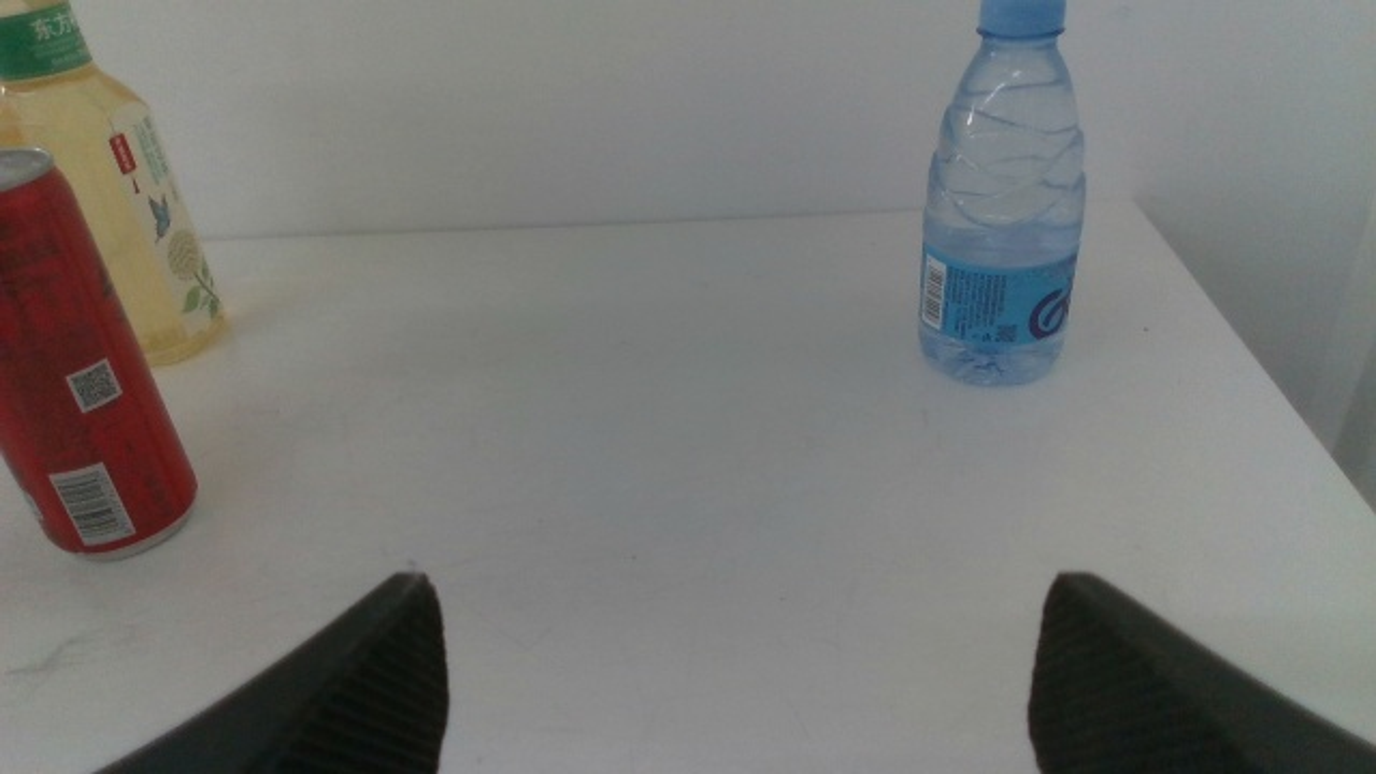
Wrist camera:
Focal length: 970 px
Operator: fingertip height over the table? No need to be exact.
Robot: 150 millimetres.
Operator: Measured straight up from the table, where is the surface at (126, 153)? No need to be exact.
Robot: 109 millimetres.
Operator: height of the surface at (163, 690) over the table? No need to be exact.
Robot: 0 millimetres.
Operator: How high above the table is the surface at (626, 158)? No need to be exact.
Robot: 43 millimetres.
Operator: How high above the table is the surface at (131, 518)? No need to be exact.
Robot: 16 millimetres.
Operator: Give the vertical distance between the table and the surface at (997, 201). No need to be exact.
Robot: 87 millimetres.
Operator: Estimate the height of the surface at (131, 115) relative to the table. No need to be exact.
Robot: 124 millimetres.
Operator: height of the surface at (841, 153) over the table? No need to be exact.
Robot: 40 millimetres.
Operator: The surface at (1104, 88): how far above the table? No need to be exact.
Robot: 72 millimetres.
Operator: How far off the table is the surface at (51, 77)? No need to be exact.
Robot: 148 millimetres.
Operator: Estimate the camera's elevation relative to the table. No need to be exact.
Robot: 240 millimetres.
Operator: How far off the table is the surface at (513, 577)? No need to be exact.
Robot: 0 millimetres.
